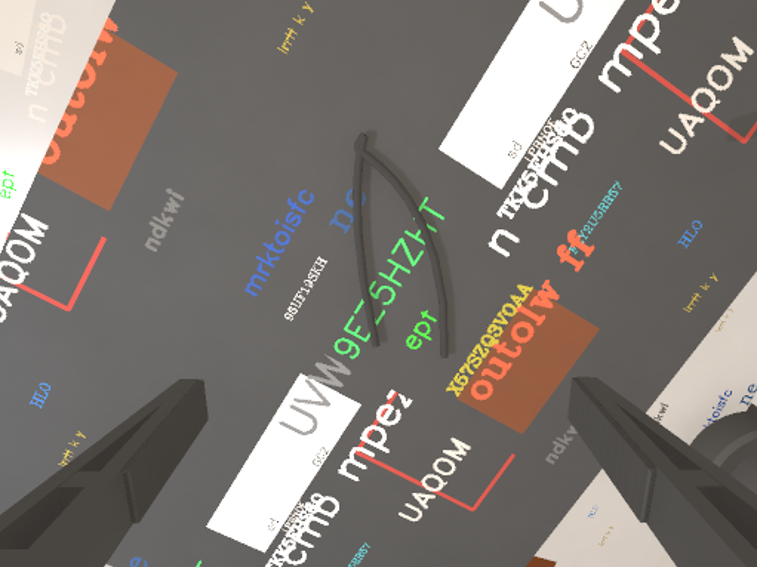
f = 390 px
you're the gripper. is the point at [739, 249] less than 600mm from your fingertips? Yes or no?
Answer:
Yes.
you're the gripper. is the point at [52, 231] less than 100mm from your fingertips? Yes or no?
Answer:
No.
